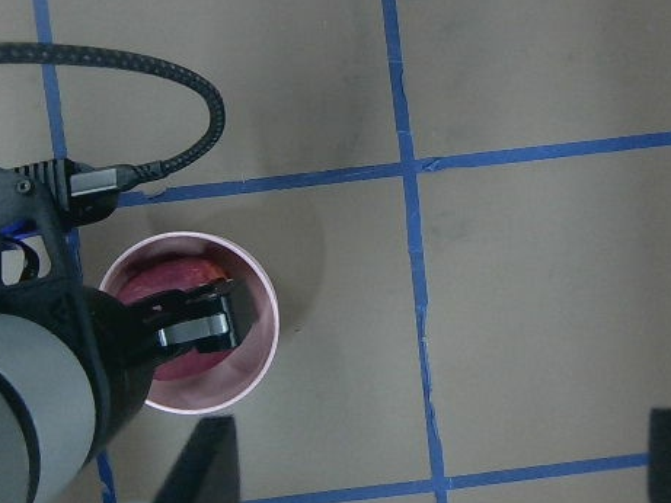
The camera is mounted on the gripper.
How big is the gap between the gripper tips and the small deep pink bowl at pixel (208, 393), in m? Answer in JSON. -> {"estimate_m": 0.33}
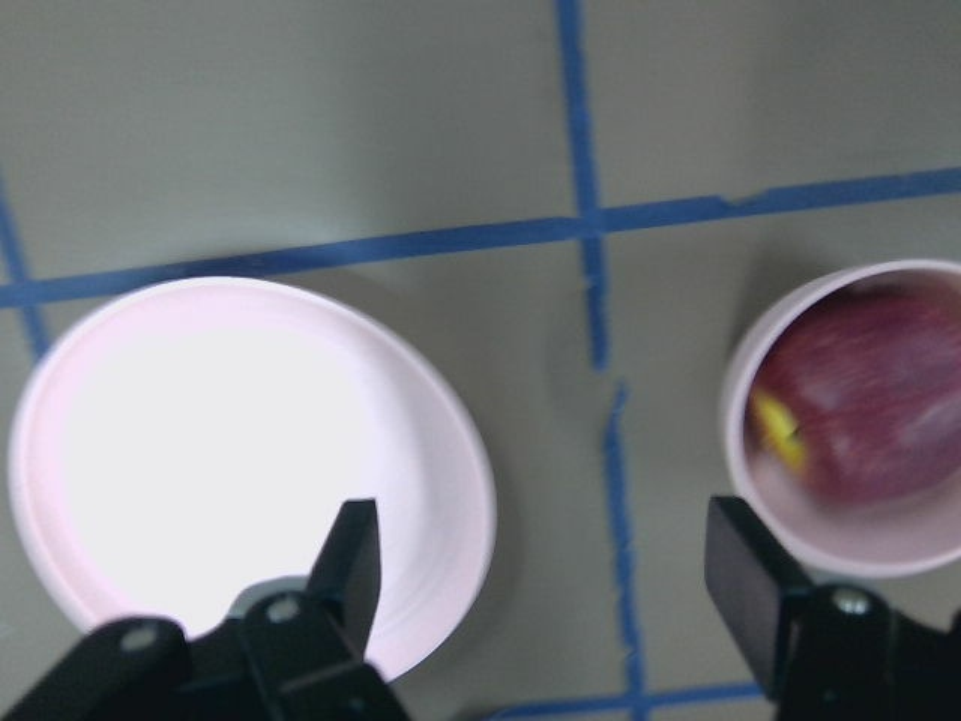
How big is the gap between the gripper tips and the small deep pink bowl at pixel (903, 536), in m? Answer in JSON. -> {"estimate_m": 0.19}
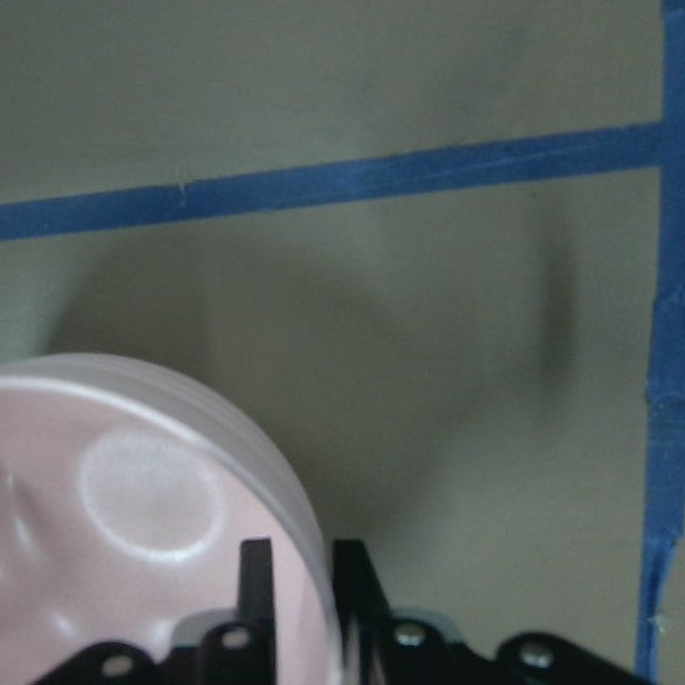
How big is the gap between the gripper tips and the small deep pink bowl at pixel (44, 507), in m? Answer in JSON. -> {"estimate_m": 0.08}
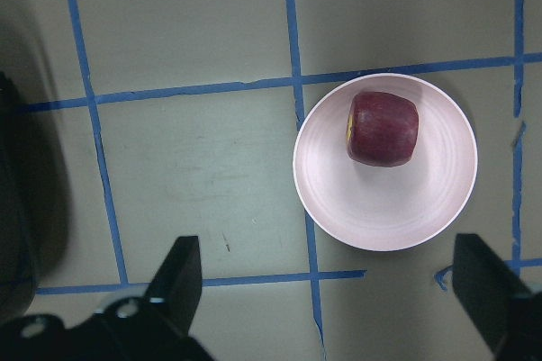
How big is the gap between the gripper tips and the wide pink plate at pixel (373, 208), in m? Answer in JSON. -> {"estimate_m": 0.34}
